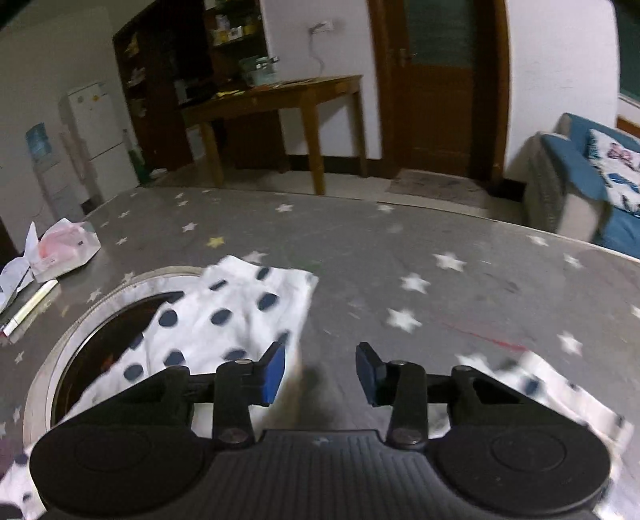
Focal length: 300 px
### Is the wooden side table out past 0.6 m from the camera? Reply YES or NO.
YES

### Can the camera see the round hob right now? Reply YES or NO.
NO

